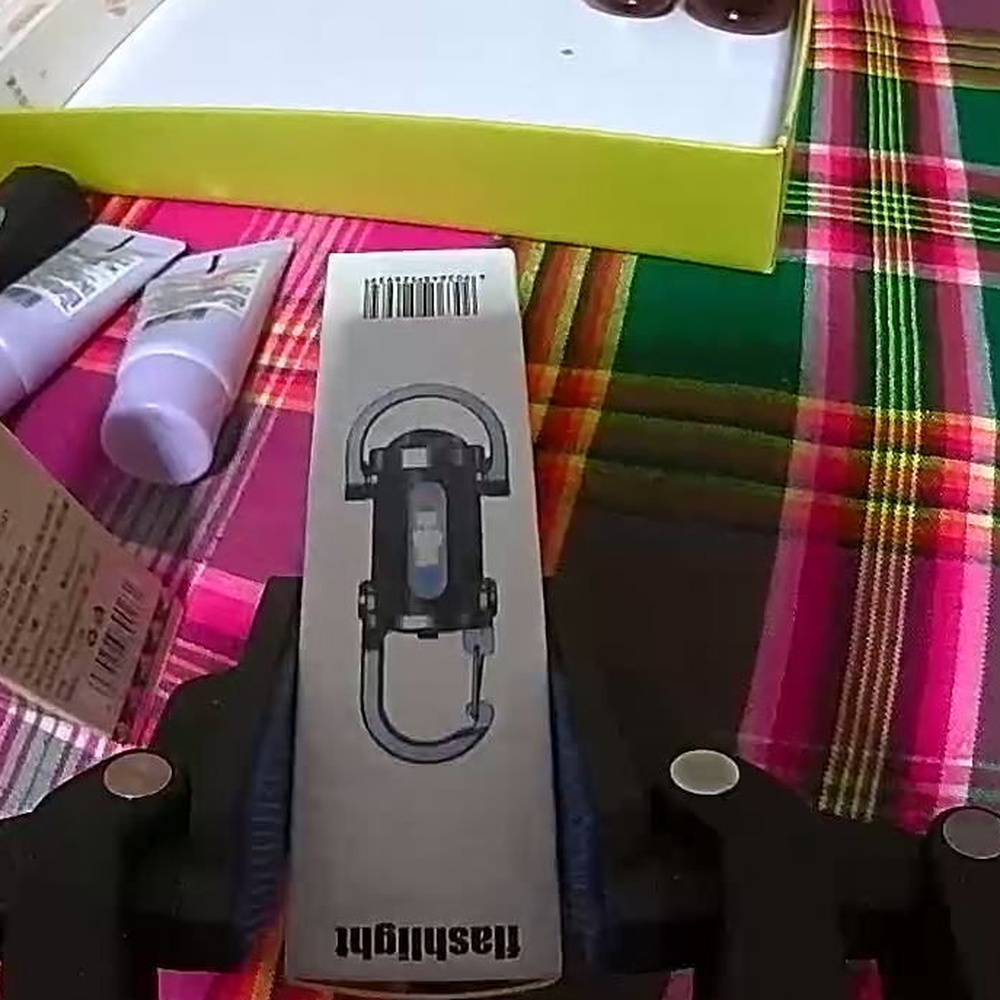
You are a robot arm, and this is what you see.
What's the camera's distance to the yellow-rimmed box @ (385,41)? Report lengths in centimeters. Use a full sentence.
In this image, the depth of the yellow-rimmed box @ (385,41) is roughly 25.9 cm.
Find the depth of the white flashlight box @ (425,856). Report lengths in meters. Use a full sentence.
The white flashlight box @ (425,856) lies at roughly 0.088 m from the camera.
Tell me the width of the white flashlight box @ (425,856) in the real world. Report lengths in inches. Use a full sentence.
The white flashlight box @ (425,856) measures 1.1 in across.
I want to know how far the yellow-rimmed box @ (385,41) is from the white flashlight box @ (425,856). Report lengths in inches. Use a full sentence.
distance from the yellow-rimmed box @ (385,41) to the white flashlight box @ (425,856) is roughly 9.0 in
